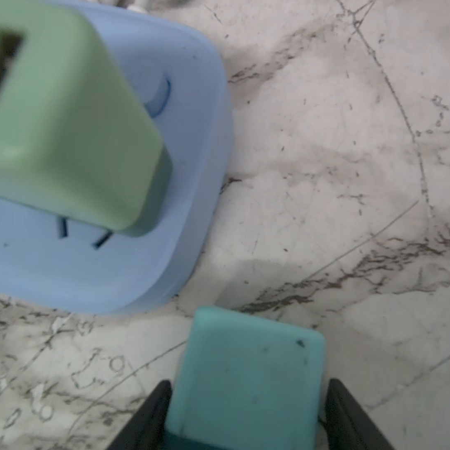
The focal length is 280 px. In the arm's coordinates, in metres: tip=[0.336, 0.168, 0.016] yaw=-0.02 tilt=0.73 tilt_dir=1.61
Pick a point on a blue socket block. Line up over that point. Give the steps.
Blue socket block: at (243, 412)
Going straight down, the gripper lands at: (248, 396)
Offset right in the image ≈ 0.000 m
Offset up in the image ≈ 0.001 m
Image right, in the arm's axes = (cos(yaw), sin(yaw)) = (cos(-0.02), sin(-0.02)) = (1.000, -0.020)
Image up, in the arm's axes = (-sin(yaw), cos(yaw)) = (0.020, 1.000)
Move = offset right · image right + offset up · image up = 0.000 · (1.000, -0.020) + 0.001 · (0.020, 1.000) = (0.000, 0.001) m
Goal = tip + move = (0.336, 0.168) + (0.000, 0.001) = (0.336, 0.169) m
Length of the move = √(0.000² + 0.001²) = 0.001 m
Lined up already (within 0.02 m)? 0.001 < 0.02, so yes
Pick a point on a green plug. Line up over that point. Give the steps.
Green plug: at (0, 94)
Going straight down, the gripper lands at: (248, 396)
Offset right in the image ≈ -0.030 m
Offset up in the image ≈ 0.052 m
Image right, in the arm's axes = (cos(yaw), sin(yaw)) = (cos(-0.02), sin(-0.02)) = (1.000, -0.020)
Image up, in the arm's axes = (-sin(yaw), cos(yaw)) = (0.020, 1.000)
Move = offset right · image right + offset up · image up = -0.030 · (1.000, -0.020) + 0.052 · (0.020, 1.000) = (-0.029, 0.053) m
Goal = tip + move = (0.336, 0.168) + (-0.029, 0.053) = (0.307, 0.221) m
Length of the move = √((-0.029)² + 0.053²) = 0.060 m
Lined up already (within 0.02 m)? 0.060 ≥ 0.02, so no
